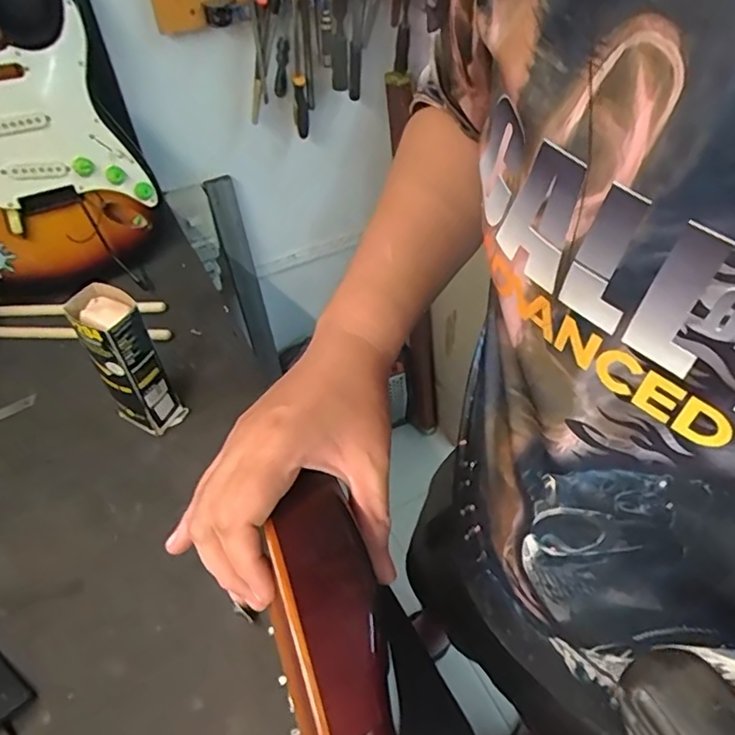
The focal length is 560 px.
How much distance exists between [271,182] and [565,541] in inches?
38.89

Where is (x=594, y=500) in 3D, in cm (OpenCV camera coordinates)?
(10.5, 6.1, 26.1)

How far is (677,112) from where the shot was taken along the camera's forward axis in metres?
0.183

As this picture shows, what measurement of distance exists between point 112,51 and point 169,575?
33.07 inches

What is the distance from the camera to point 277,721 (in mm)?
511

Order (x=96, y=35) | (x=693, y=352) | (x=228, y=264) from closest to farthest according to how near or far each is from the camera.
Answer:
(x=693, y=352) < (x=96, y=35) < (x=228, y=264)

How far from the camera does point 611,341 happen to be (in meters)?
0.230

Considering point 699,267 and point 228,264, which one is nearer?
point 699,267

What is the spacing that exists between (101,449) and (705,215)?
0.694 meters

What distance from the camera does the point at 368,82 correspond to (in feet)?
3.461

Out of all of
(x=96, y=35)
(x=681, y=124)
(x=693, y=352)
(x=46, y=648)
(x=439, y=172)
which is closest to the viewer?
(x=681, y=124)

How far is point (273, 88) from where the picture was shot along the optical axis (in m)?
0.968

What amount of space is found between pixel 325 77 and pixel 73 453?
74.7 centimetres

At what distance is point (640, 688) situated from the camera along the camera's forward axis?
159 mm

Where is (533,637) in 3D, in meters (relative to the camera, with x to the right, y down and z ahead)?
(0.097, 0.157, 0.329)

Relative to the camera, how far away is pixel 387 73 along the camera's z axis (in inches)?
42.15

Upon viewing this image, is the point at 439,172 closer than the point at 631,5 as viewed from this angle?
No

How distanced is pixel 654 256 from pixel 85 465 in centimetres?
68.2

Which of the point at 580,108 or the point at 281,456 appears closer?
the point at 580,108

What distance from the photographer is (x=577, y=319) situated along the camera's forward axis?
0.239 meters

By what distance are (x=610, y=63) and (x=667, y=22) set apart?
0.069 feet

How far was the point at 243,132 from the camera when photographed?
100.7 cm

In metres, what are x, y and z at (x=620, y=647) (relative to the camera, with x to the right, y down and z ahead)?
(0.123, 0.136, 0.275)
